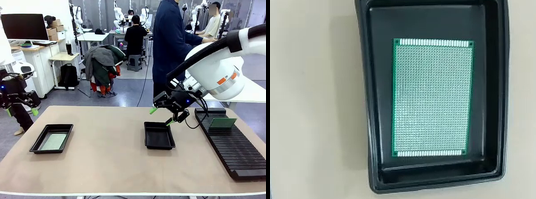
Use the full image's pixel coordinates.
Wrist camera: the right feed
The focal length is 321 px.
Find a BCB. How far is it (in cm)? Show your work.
Pixel: (433, 96)
Opposite edges: (432, 155), (433, 39)
Size in the image = √((433 − 432)² + (155 − 39)²) = 116 px
Actual size ≈ 11.9 cm
Distance = focal length × actual size / size in the image = 321 × 11.9 / 116 = 32.9 cm
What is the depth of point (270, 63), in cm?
29.5
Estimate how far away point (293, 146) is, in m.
0.321
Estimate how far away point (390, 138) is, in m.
0.323
